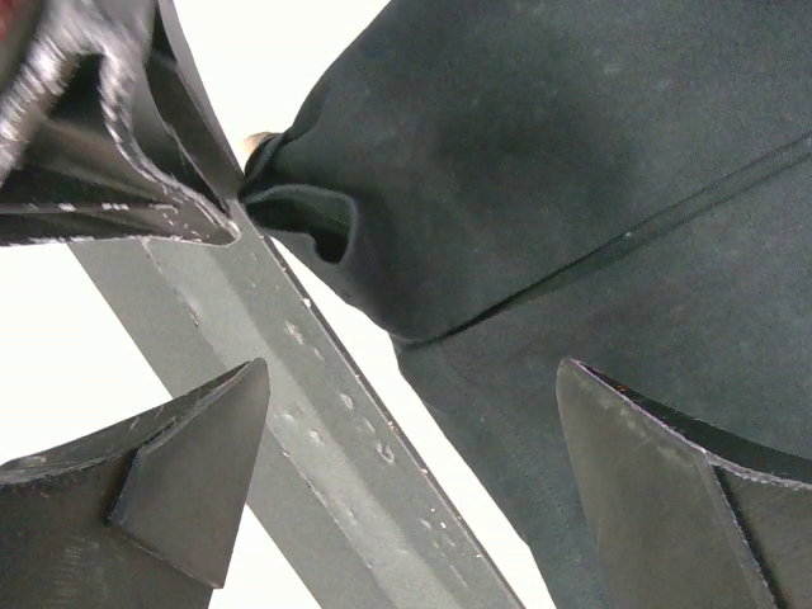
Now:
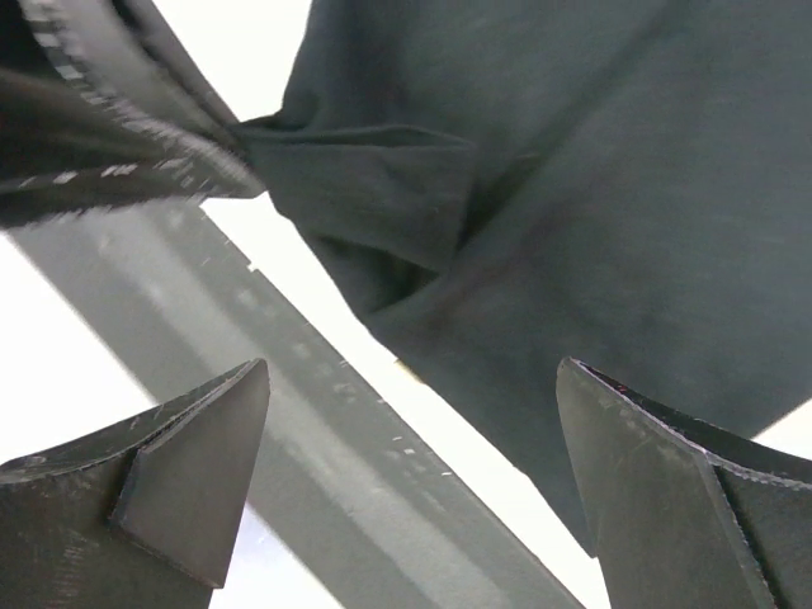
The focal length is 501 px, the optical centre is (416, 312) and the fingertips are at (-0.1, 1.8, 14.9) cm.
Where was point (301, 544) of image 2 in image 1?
[312, 577]
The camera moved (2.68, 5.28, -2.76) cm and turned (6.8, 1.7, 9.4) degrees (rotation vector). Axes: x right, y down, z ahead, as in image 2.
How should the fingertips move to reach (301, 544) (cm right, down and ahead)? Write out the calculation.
In image 1: (312, 577)
Lens distortion: small
Corrected for the turn = (312, 577) rotated by (-6.8, -1.7, -9.4) degrees = (341, 677)
Parallax in y = 677 - 544 = 133 px
Pixels from centre = 677 - 312 = 365 px
Depth = (focal length * move down - pixels from centre * move ahead) / parallax = (501 * 5.28 - 365 * (-2.76)) / 133 = (2645.28 - (-1007.4)) / 133 = 3652.68 / 133 = 27.5 cm
Right of the camera ≈ -6.4 cm
Down from the camera ≈ 12.9 cm
Offset = (right, down, depth) - fingertips = (-6.4, 12.9, 27.5) - (-0.1, 1.8, 14.9) = (-6.3, 11.1, 12.6) cm
If I closed now, would that point be between the fingertips? no
